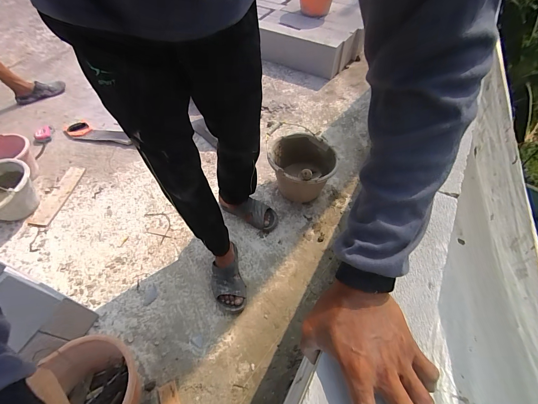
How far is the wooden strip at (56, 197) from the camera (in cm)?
124.4
